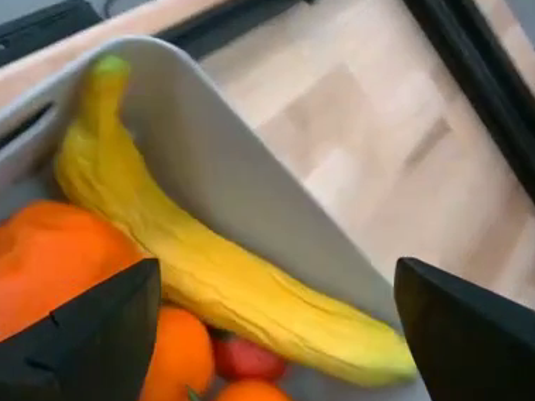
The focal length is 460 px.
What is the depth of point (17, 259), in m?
0.143
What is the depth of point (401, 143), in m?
0.351
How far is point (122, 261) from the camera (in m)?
0.161
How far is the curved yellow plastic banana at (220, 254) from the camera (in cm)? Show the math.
True size ≈ 15.7 cm
Edges: (78, 112), (346, 380)
Size in the image = √((346 − 78)² + (380 − 112)²) = 379 px
Depth = focal length × true size ÷ size in the image = 460 × 15.7 ÷ 379 = 19.1 cm
